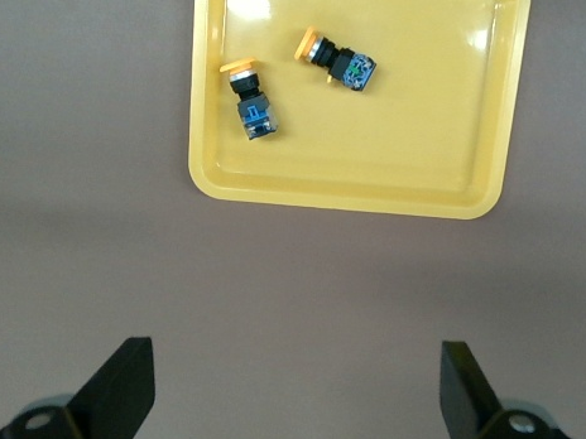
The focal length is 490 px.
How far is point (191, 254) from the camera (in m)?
0.560
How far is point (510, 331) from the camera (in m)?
0.584
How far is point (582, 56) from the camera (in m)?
0.525
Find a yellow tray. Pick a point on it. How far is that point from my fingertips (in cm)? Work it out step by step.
Where the fingertips would meet: pixel (301, 351), depth ≈ 16.4 cm
Yellow tray: pixel (431, 121), depth ≈ 53.7 cm
Forward = object depth − fingertip depth = 53.7 − 16.4 = 37.3 cm
Right of the fingertips ≈ 11.7 cm
Down from the fingertips ≈ -11.7 cm
Straight-line distance = √(forward² + right² + down²) = √(37.3² + 11.7² + (-11.7)²) = 40.8 cm
